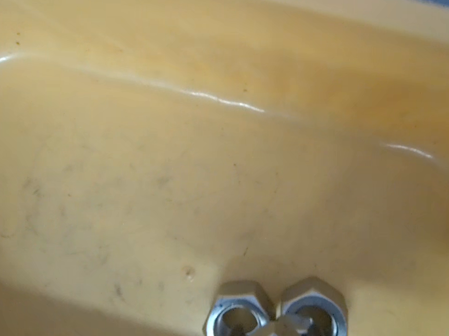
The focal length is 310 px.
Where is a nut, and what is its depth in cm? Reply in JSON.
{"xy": [239, 295], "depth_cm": 11.3}
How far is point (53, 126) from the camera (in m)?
0.120
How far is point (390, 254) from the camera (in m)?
0.114
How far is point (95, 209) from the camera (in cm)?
12.0
